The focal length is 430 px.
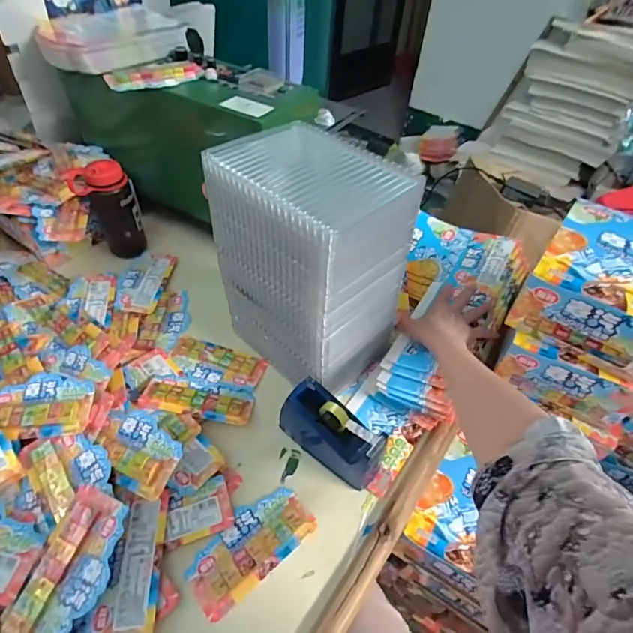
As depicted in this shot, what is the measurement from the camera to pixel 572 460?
11.65 inches

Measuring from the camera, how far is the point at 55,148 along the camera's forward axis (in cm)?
79.1

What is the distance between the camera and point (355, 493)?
53.1cm

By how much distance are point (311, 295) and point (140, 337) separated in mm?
340

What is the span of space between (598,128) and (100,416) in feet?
6.16

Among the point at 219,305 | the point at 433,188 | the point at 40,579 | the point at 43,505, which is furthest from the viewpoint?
the point at 433,188

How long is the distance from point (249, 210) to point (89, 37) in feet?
1.80

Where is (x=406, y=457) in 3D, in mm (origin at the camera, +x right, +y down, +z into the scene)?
(117, 184, 557)

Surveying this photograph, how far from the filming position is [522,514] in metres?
0.29

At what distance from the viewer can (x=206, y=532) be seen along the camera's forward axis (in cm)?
48.7

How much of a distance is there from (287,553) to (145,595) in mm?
151

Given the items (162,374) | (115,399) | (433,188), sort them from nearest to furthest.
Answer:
(115,399)
(162,374)
(433,188)

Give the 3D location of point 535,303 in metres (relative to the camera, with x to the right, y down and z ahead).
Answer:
(0.256, -0.015, 0.498)

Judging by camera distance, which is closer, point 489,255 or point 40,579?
point 40,579

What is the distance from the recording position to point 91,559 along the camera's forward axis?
16.53 inches

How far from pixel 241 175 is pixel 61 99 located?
54.2cm

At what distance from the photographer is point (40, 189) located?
2.269 ft

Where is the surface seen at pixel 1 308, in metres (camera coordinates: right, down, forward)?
(-0.478, -0.012, 0.646)

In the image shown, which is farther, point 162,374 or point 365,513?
point 162,374

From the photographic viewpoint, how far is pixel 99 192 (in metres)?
0.69

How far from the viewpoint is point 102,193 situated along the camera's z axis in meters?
0.69

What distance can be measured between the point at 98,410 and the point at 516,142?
1.89 m
